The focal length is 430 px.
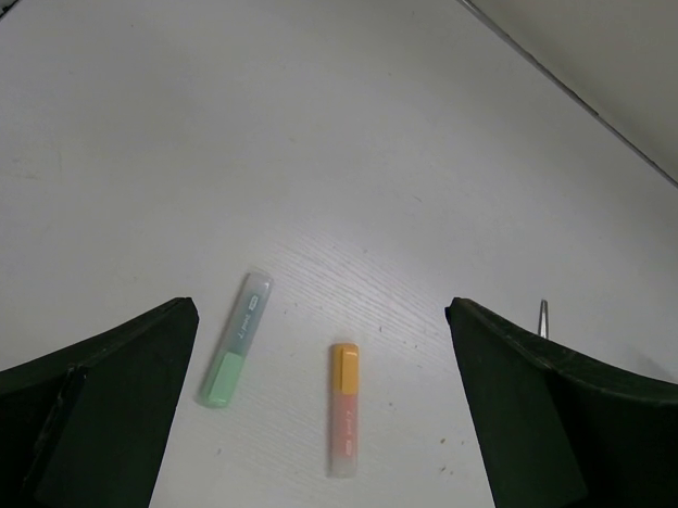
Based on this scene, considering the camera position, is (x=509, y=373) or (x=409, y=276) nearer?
(x=509, y=373)

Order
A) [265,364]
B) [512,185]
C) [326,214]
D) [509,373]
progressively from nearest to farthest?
[509,373]
[265,364]
[326,214]
[512,185]

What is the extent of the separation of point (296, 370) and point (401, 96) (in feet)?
1.051

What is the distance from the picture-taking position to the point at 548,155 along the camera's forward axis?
551 mm

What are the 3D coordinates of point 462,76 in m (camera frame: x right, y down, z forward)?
(0.151, -0.218, 0.522)

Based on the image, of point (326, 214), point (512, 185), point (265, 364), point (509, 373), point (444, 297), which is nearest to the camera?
point (509, 373)

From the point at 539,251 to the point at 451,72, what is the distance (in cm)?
24.3

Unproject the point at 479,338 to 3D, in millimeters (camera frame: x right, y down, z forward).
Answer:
(40, 24, 121)

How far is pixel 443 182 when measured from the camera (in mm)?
482

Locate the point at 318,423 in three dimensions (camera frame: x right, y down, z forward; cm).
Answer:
(-1.8, 15.5, 38.3)

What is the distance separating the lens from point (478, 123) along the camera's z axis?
20.38 inches

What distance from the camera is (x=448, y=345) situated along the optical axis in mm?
446

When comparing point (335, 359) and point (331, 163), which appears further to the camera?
point (331, 163)

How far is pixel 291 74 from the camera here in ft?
1.430

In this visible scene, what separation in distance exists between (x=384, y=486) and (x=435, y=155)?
34.9 cm

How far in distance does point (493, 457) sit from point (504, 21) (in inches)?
23.91

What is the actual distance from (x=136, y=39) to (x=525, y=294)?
1.586ft

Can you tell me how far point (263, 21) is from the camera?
0.435 m

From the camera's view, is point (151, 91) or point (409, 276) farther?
point (409, 276)

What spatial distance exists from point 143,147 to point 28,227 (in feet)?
0.362

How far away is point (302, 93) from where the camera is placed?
437 mm

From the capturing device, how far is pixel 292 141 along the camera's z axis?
0.423 meters

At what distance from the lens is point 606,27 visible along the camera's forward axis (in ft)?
1.688
